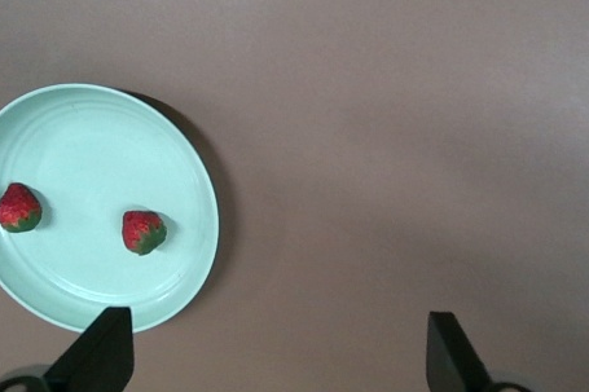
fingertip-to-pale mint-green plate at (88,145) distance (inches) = 11.1
